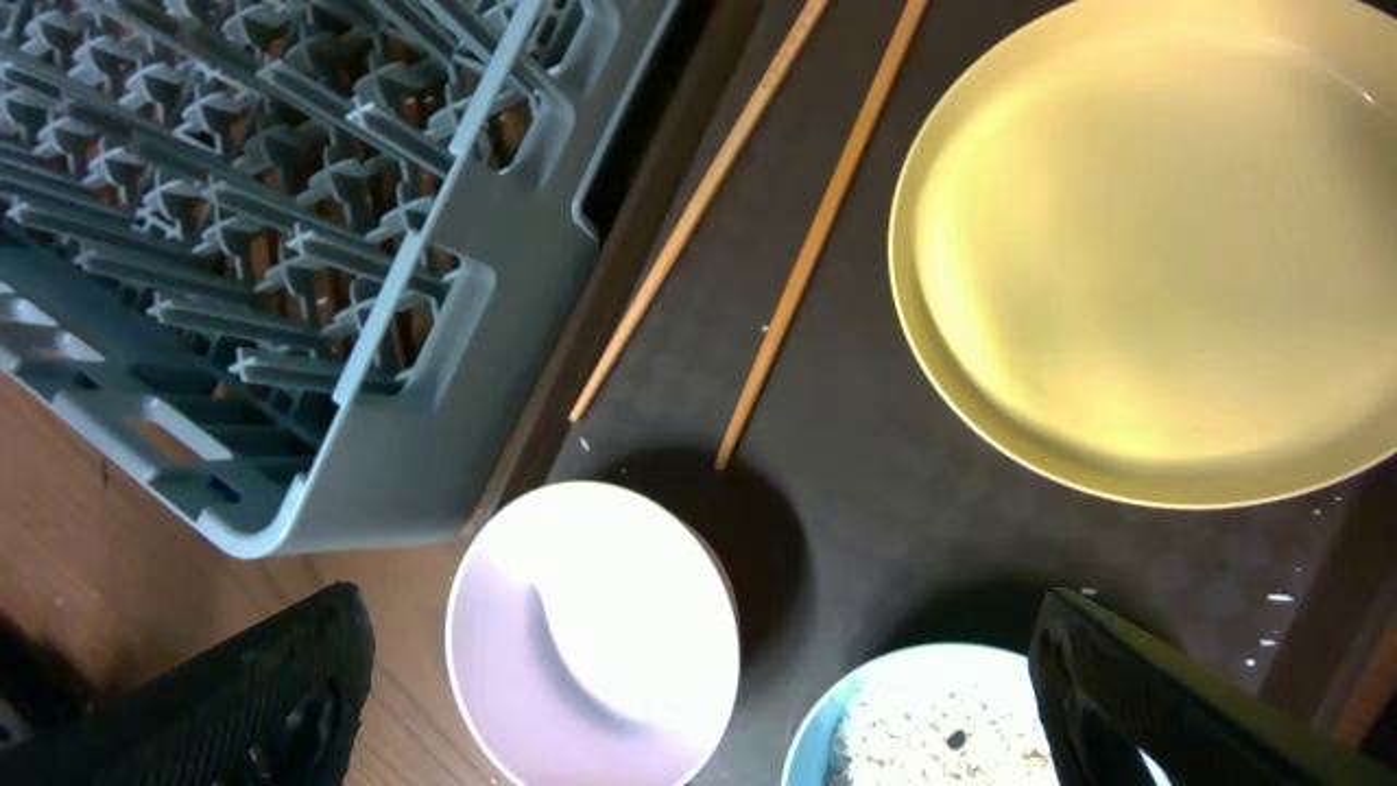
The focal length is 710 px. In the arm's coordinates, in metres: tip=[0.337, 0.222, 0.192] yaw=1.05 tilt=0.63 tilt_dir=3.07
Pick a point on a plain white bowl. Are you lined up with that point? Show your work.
Plain white bowl: pixel (590, 634)
Where the gripper would land if it went straight down: (843, 539)
Offset right in the picture ~ -0.107 m
Offset up in the picture ~ -0.044 m
Picture right, in the arm's axes = (cos(yaw), sin(yaw)) = (cos(1.05), sin(1.05)) = (0.498, 0.867)
Picture up, in the arm's axes = (-sin(yaw), cos(yaw)) = (-0.867, 0.498)
Move = offset right * picture right + offset up * picture up = -0.107 * (0.498, 0.867) + (-0.044) * (-0.867, 0.498) = (-0.015, -0.115) m
New position = tip + move = (0.337, 0.222) + (-0.015, -0.115) = (0.322, 0.107) m
Distance to move = sqrt((-0.015)**2 + (-0.115)**2) = 0.116 m
Lined up (within 0.02 m)? 0.116 >= 0.02, so no
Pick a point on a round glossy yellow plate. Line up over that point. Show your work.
Round glossy yellow plate: pixel (1155, 241)
Where the gripper would land if it went straight down: (843, 539)
Offset right in the picture ~ 0.115 m
Offset up in the picture ~ 0.110 m
Picture right, in the arm's axes = (cos(yaw), sin(yaw)) = (cos(1.05), sin(1.05)) = (0.498, 0.867)
Picture up, in the arm's axes = (-sin(yaw), cos(yaw)) = (-0.867, 0.498)
Move = offset right * picture right + offset up * picture up = 0.115 * (0.498, 0.867) + 0.110 * (-0.867, 0.498) = (-0.038, 0.154) m
New position = tip + move = (0.337, 0.222) + (-0.038, 0.154) = (0.299, 0.376) m
Distance to move = sqrt((-0.038)**2 + 0.154**2) = 0.159 m
Lined up before the move (within 0.02 m)? 0.159 >= 0.02, so no
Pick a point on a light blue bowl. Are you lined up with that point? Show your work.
Light blue bowl: pixel (939, 732)
Where the gripper would land if it went straight down: (843, 539)
Offset right in the picture ~ 0.034 m
Offset up in the picture ~ -0.068 m
Picture right, in the arm's axes = (cos(yaw), sin(yaw)) = (cos(1.05), sin(1.05)) = (0.498, 0.867)
Picture up, in the arm's axes = (-sin(yaw), cos(yaw)) = (-0.867, 0.498)
Move = offset right * picture right + offset up * picture up = 0.034 * (0.498, 0.867) + (-0.068) * (-0.867, 0.498) = (0.076, -0.004) m
New position = tip + move = (0.337, 0.222) + (0.076, -0.004) = (0.413, 0.218) m
Distance to move = sqrt(0.076**2 + (-0.004)**2) = 0.076 m
Lined up (within 0.02 m)? 0.076 >= 0.02, so no
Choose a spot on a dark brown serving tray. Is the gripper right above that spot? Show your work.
Dark brown serving tray: pixel (876, 503)
Where the gripper would land if it went straight down: (843, 539)
Offset right in the picture ~ 0.013 m
Offset up in the picture ~ 0.015 m
Picture right, in the arm's axes = (cos(yaw), sin(yaw)) = (cos(1.05), sin(1.05)) = (0.498, 0.867)
Picture up, in the arm's axes = (-sin(yaw), cos(yaw)) = (-0.867, 0.498)
Move = offset right * picture right + offset up * picture up = 0.013 * (0.498, 0.867) + 0.015 * (-0.867, 0.498) = (-0.007, 0.019) m
New position = tip + move = (0.337, 0.222) + (-0.007, 0.019) = (0.330, 0.241) m
Distance to move = sqrt((-0.007)**2 + 0.019**2) = 0.02025 m
Lined up (within 0.02 m)? 0.02025 >= 0.02, so no
